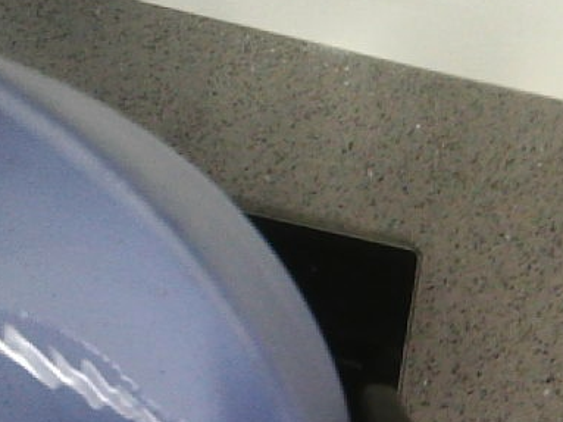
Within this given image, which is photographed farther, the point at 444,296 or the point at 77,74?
the point at 77,74

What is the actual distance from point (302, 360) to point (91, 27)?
0.329m

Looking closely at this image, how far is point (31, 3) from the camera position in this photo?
0.396 meters

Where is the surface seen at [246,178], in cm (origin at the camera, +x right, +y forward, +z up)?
(-1.7, 36.4, 1.6)

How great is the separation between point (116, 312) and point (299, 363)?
58 millimetres

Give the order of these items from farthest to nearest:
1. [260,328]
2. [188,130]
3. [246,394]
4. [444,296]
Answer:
[188,130]
[444,296]
[246,394]
[260,328]

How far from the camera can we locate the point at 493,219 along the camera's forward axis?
0.363 m

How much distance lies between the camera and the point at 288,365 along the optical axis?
0.323ft

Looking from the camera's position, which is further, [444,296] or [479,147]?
[479,147]

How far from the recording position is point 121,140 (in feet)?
0.283

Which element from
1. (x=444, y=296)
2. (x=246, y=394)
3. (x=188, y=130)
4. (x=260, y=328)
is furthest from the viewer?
(x=188, y=130)

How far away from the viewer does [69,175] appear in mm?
133

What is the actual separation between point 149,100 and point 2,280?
0.234 metres

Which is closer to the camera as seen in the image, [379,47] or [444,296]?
[444,296]

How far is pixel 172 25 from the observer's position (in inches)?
15.63

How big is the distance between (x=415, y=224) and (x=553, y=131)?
3.87 inches

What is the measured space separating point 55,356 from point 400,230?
8.99 inches

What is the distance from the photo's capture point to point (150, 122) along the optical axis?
37.4 centimetres

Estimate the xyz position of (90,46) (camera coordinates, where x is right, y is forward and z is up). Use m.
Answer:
(-0.097, 0.389, 0.084)

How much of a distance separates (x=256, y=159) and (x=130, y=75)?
0.260ft

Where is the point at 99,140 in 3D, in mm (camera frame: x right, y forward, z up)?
(-20, 85, 8)

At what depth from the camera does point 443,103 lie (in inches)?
15.31

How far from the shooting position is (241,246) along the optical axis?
0.301 feet
